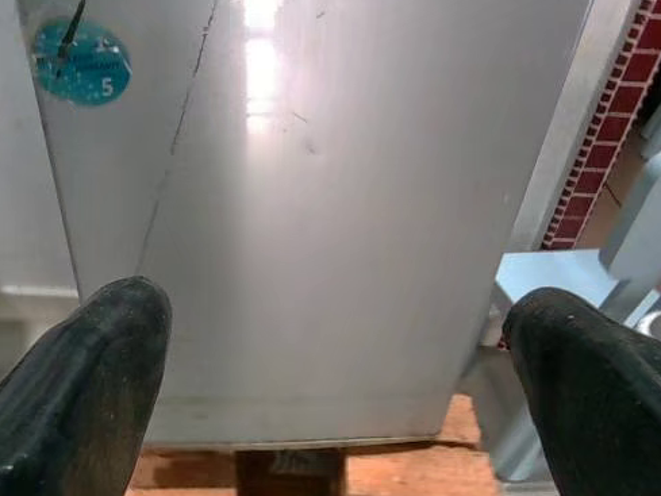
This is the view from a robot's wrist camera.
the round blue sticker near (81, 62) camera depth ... 40.8 centimeters.
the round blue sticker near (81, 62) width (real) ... 7.0 centimeters.
